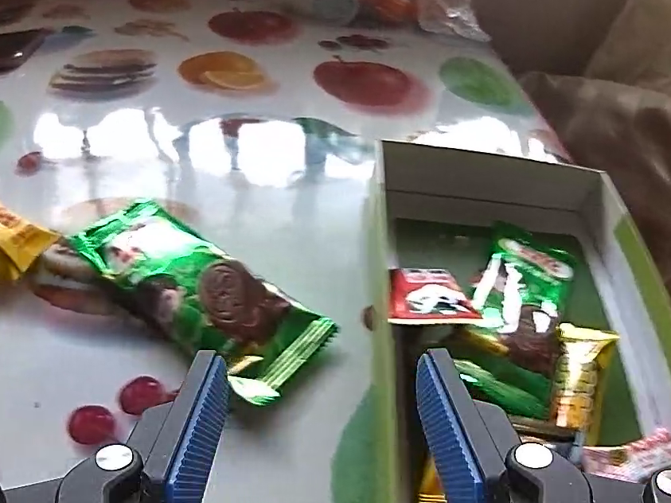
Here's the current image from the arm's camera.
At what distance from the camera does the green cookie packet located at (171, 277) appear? 21.0 centimeters.
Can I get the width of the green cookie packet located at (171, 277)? 4.6 centimeters.
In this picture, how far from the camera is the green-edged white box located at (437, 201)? 28.0 centimeters.
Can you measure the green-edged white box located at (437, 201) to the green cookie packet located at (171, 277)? 15.6 centimeters.
